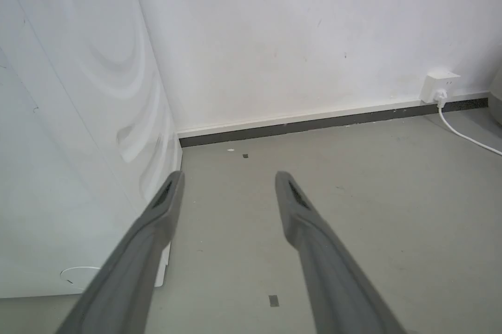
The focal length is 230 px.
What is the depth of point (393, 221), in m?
0.527
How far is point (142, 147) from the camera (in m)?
0.444
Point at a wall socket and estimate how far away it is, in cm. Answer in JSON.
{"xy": [442, 79], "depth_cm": 69.9}
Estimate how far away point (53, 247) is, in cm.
34.0
